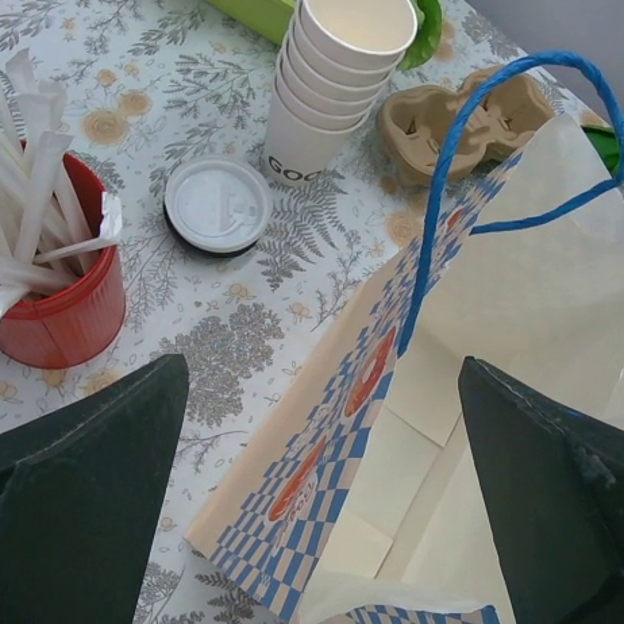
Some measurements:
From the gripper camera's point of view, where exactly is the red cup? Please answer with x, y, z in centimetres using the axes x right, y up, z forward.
(-17.3, -1.8, 33.9)
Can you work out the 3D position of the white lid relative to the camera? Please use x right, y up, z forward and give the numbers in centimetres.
(-9.9, 9.9, 47.8)
